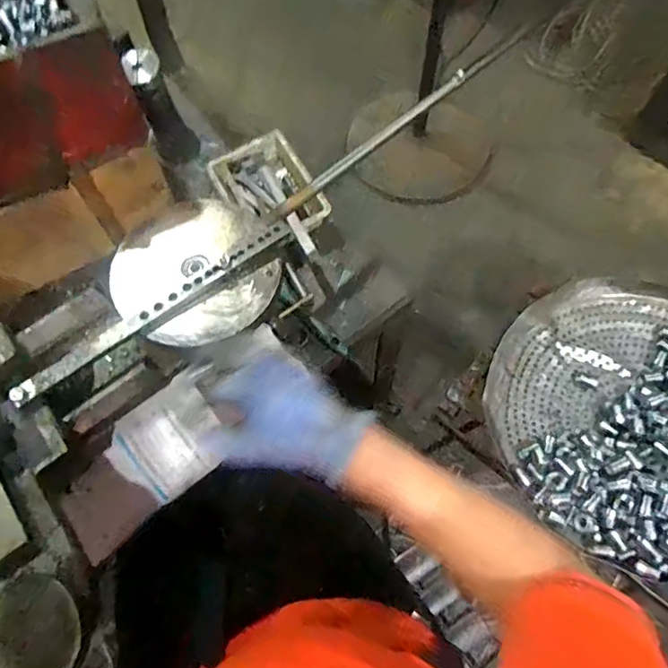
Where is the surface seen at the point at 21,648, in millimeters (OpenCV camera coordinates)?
(-253, 254, 422)

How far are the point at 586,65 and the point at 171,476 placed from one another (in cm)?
200.5

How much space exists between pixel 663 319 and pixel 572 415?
7.66 inches

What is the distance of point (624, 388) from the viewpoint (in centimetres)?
74.3

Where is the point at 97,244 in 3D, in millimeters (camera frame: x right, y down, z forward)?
(-339, -128, 745)

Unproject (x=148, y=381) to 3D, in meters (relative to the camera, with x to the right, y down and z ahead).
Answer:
(-0.204, 0.052, 0.575)

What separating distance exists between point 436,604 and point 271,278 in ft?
1.527

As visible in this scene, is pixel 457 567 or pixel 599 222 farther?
pixel 599 222

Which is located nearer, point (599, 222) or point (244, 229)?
point (244, 229)

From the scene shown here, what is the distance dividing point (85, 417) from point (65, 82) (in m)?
0.358

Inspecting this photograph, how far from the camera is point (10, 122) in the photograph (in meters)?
0.556

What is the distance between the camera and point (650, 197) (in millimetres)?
1689

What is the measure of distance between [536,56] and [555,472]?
1824mm

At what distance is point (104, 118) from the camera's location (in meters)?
0.601

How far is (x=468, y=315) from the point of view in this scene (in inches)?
59.10

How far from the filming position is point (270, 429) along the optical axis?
378 mm

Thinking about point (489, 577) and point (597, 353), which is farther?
point (597, 353)

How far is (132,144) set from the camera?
64.7 cm

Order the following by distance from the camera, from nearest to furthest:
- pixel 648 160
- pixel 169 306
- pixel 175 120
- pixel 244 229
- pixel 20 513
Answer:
pixel 20 513, pixel 169 306, pixel 244 229, pixel 175 120, pixel 648 160

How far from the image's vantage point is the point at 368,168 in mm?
1636

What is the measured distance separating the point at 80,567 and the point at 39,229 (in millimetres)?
412

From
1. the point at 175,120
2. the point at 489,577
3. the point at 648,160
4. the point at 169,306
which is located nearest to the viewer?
the point at 489,577

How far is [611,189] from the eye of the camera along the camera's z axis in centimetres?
172.2
